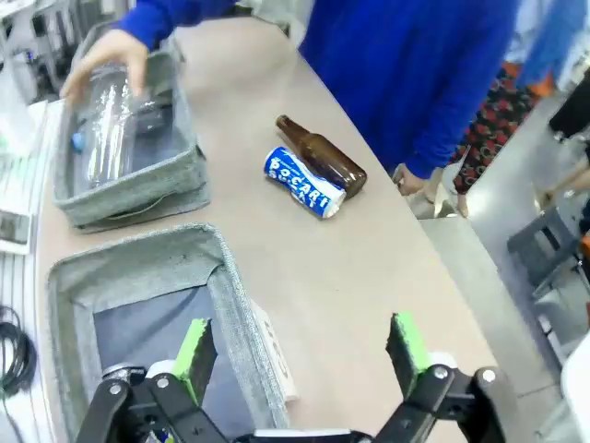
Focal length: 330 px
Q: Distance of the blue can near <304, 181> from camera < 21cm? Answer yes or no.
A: no
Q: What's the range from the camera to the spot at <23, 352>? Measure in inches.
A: Its depth is about 16in.
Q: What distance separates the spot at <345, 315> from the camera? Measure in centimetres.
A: I'd estimate 42cm.
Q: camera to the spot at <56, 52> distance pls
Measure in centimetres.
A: 166cm.
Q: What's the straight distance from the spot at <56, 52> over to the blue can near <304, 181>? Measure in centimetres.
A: About 238cm apart.
